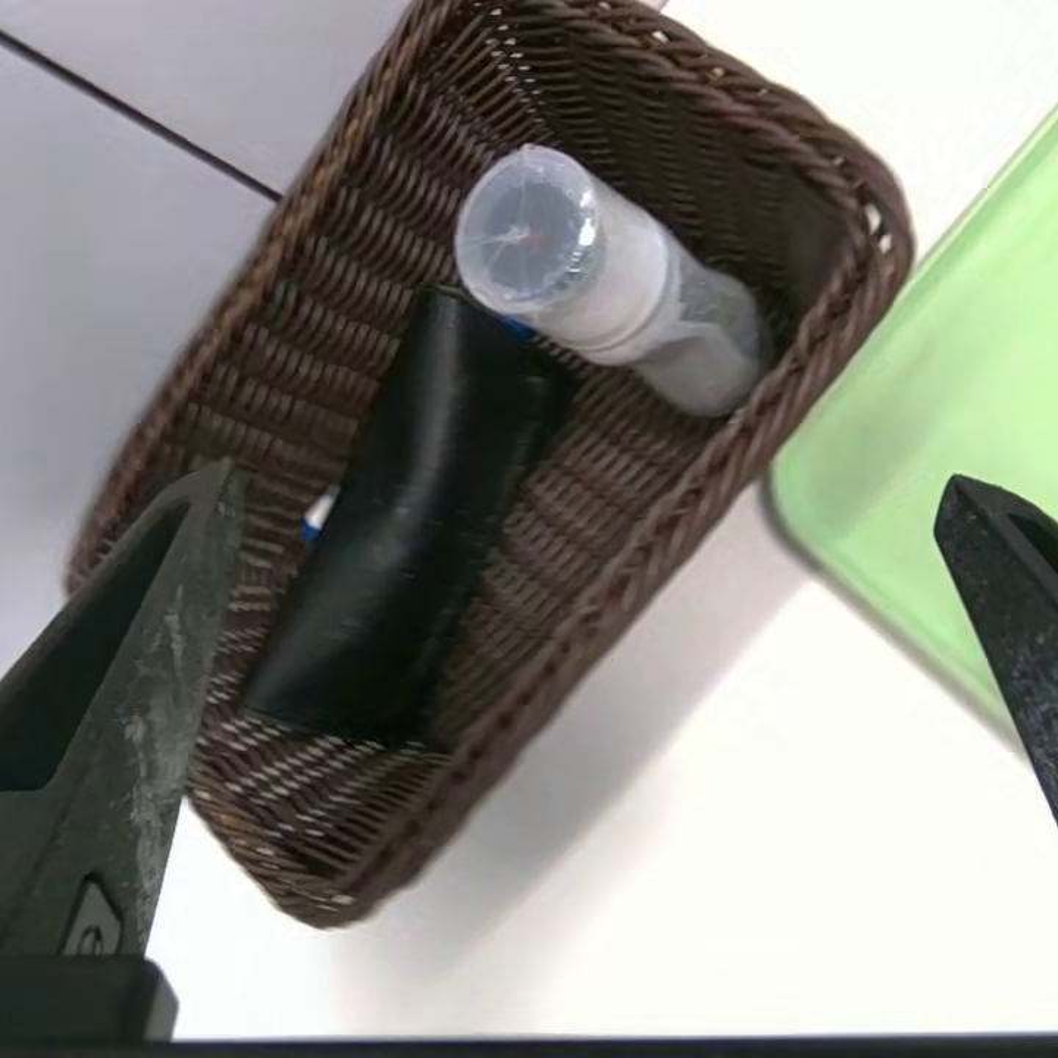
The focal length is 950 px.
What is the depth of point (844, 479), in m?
0.338
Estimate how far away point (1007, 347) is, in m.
0.318
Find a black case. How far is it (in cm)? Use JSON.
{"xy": [407, 516], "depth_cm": 35.1}
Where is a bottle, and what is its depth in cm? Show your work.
Location: (606, 287)
Edge pixels: (569, 349), (659, 222)
Size in the image = √((659 - 569)² + (349 - 222)²) = 156 px
Physical size ≈ 3.9 cm
Distance = focal length · physical size / size in the image = 950 · 3.9 / 156 = 23.8 cm
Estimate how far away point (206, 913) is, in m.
0.469
